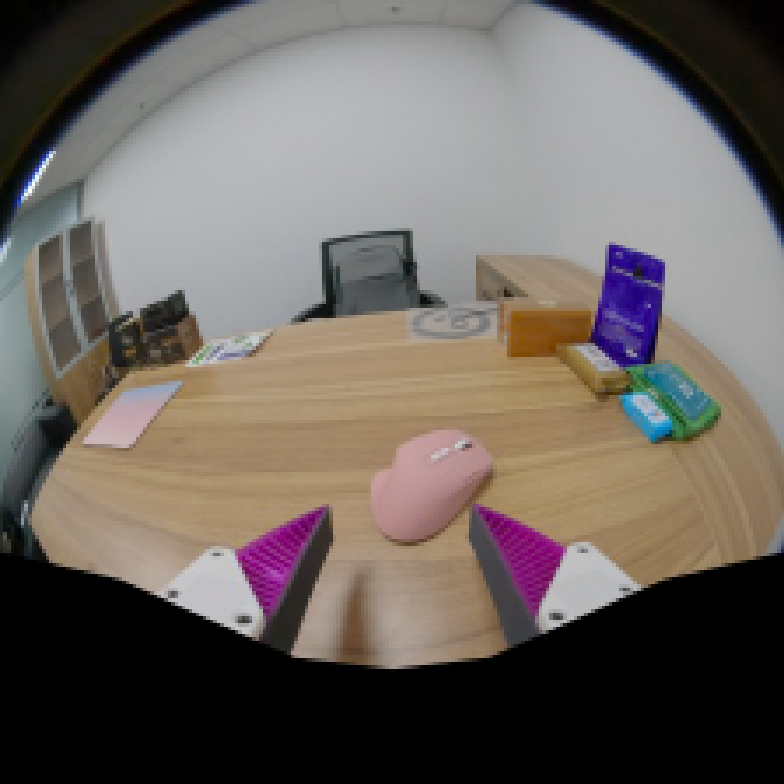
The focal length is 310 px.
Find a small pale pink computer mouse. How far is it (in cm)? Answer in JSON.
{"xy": [432, 481], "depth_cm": 23.1}
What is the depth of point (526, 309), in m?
0.413
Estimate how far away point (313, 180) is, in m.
1.388
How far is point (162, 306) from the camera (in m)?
0.560
